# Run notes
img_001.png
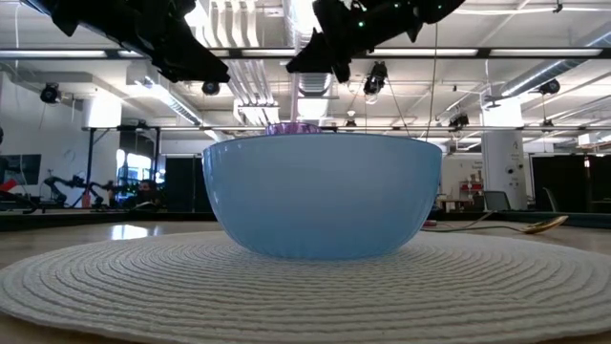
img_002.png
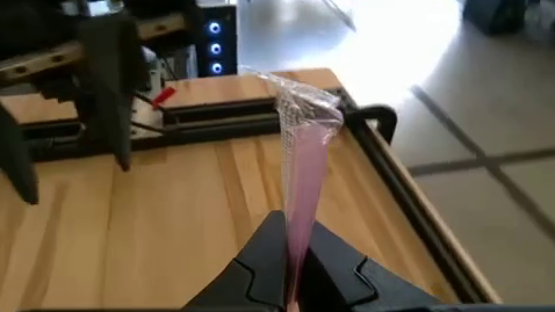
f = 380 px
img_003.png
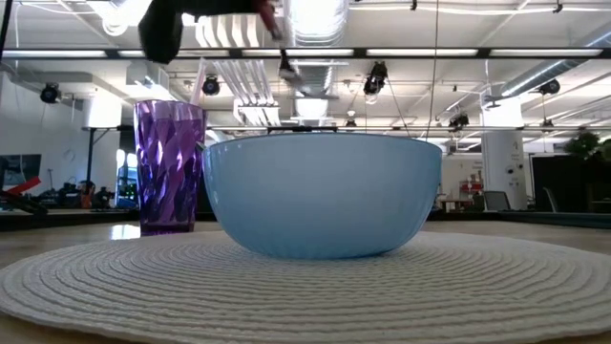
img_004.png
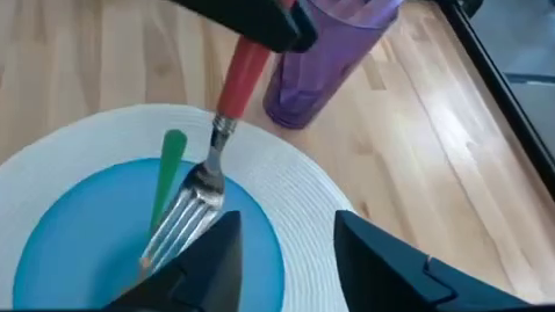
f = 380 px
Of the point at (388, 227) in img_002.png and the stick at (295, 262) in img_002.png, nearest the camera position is the stick at (295, 262) in img_002.png.
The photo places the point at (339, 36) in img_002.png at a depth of 3.00 m.
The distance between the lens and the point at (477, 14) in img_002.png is 3.15 m.
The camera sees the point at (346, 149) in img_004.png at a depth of 0.44 m.
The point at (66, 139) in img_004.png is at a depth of 0.34 m.
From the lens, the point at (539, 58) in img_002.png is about 2.82 m away.
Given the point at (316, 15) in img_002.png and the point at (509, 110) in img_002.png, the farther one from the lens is the point at (316, 15) in img_002.png.
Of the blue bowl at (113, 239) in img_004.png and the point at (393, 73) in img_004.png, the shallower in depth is the blue bowl at (113, 239) in img_004.png.
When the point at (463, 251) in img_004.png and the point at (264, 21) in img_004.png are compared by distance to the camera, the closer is the point at (264, 21) in img_004.png.
